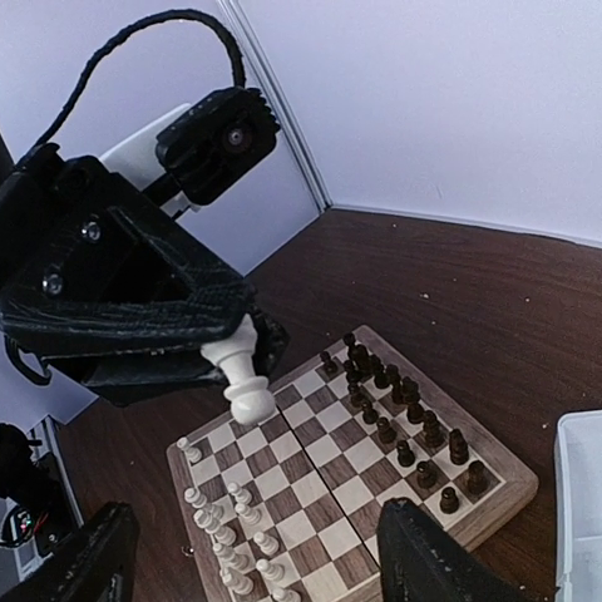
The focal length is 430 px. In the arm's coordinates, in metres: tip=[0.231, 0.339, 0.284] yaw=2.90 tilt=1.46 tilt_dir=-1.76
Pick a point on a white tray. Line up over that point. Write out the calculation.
White tray: pixel (600, 454)
Where the gripper would land: below the picture
Gap right in the picture: about 0.197 m
Gap up in the picture: about 0.104 m
Picture right, in the arm's axes = (cos(yaw), sin(yaw)) = (cos(2.90), sin(2.90)) = (-0.971, 0.239)
Picture up, in the arm's axes = (-sin(yaw), cos(yaw)) = (-0.239, -0.971)
Move = gap right * picture right + gap up * picture up = 0.197 * (-0.971, 0.239) + 0.104 * (-0.239, -0.971) = (-0.216, -0.054) m
Target = tip + move = (0.231, 0.339) + (-0.216, -0.054) = (0.015, 0.285) m
Distance to move = sqrt((-0.216)^2 + (-0.054)^2) = 0.223 m
Lined up already (within 0.02 m)? 0.223 >= 0.02, so no
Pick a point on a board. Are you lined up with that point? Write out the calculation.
Board: pixel (315, 467)
Where the gripper would land: below the picture
Gap right in the picture: about -0.051 m
Gap up in the picture: about 0.195 m
Picture right, in the arm's axes = (cos(yaw), sin(yaw)) = (cos(2.90), sin(2.90)) = (-0.971, 0.239)
Picture up, in the arm's axes = (-sin(yaw), cos(yaw)) = (-0.239, -0.971)
Move = gap right * picture right + gap up * picture up = -0.051 * (-0.971, 0.239) + 0.195 * (-0.239, -0.971) = (0.003, -0.202) m
Target = tip + move = (0.231, 0.339) + (0.003, -0.202) = (0.234, 0.137) m
Distance to move = sqrt(0.003^2 + (-0.202)^2) = 0.202 m
Lined up (within 0.02 m)? 0.202 >= 0.02, so no
